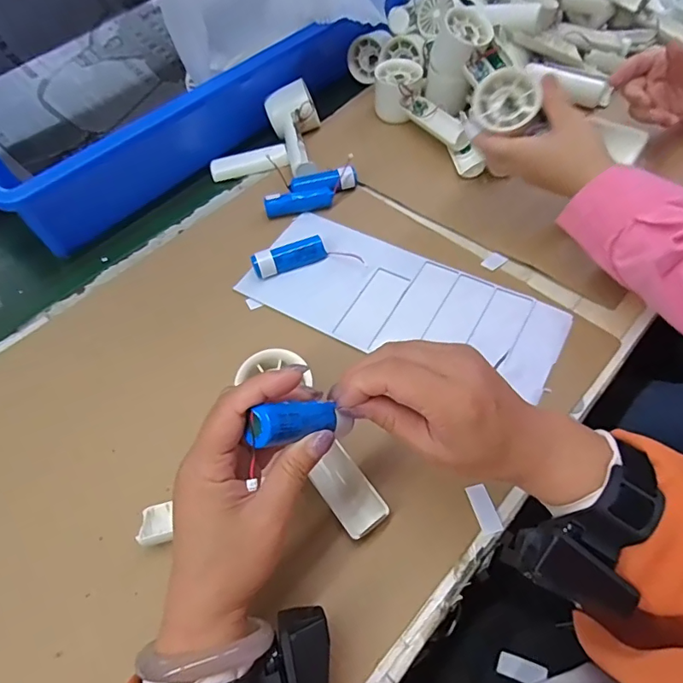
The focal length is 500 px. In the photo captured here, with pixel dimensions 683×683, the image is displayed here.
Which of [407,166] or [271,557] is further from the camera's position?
[407,166]

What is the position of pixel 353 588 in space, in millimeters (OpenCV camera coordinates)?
(8, 169, 339)

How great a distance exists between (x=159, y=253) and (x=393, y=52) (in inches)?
15.22

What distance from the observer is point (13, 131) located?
628 mm

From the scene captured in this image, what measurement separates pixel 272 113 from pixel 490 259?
1.051 ft

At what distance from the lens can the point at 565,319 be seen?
44.9 cm

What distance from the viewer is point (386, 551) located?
352 millimetres

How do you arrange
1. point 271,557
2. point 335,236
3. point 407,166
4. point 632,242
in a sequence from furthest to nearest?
point 407,166 > point 335,236 > point 632,242 > point 271,557

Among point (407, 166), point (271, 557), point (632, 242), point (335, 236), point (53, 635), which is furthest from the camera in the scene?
point (407, 166)

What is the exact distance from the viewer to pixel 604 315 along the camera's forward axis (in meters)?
0.457

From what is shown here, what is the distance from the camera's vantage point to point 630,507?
28.3cm

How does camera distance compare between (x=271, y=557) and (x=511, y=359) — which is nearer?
(x=271, y=557)

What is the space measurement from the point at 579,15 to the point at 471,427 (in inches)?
26.07

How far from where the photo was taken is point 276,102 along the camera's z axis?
597mm

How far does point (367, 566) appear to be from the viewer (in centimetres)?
34.6

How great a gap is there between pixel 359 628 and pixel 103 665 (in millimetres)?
169

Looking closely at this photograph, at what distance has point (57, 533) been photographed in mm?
364

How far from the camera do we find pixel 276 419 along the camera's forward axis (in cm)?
26.2

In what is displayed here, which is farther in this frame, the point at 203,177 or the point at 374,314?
the point at 203,177

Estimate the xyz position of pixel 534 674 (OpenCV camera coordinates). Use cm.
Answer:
(14.5, 25.0, 37.3)

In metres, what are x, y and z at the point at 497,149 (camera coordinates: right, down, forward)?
(0.143, -0.176, 0.456)

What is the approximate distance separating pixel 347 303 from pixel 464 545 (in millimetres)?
233

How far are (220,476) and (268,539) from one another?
4.1 centimetres
